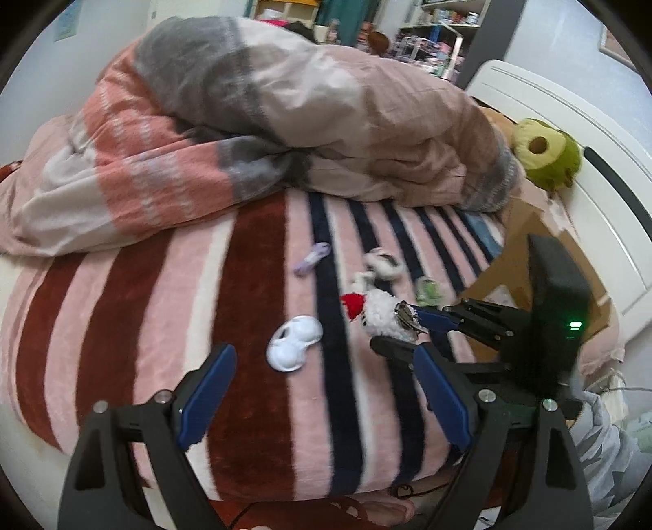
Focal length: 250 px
Input: Please give distance of the surface at (x=413, y=323) from the white case at (x=294, y=343). A rough figure will do.
Output: ~4 inches
Input: the white case at (x=294, y=343) further than 20 inches from cam
(yes/no)
Output: no
Input: The surface at (x=319, y=297) closer than the surface at (x=272, y=216)? (yes/no)
Output: yes
Input: depth of the surface at (x=263, y=455)
A rough figure will do.
Output: ~6 inches
Input: At what distance from the camera does the surface at (x=473, y=310) appear? A rough figure will do.
Output: ~8 inches
Input: Given 9 inches, is the surface at (x=480, y=192) nearer the camera than that? (yes/no)
Output: no
